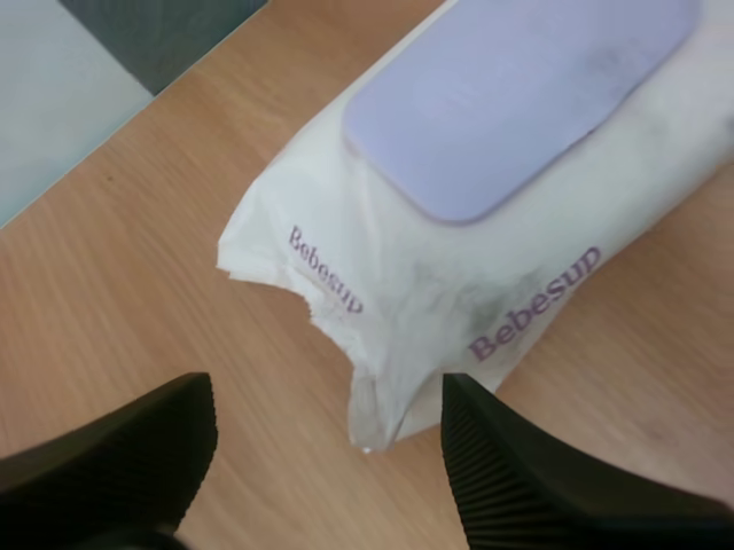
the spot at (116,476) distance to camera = 8.0 centimeters.
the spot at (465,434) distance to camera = 10.1 centimeters.
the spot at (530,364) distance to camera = 18.8 centimeters.
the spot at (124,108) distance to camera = 28.7 centimeters.
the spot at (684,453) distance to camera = 16.5 centimeters.
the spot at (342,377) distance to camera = 20.6 centimeters.
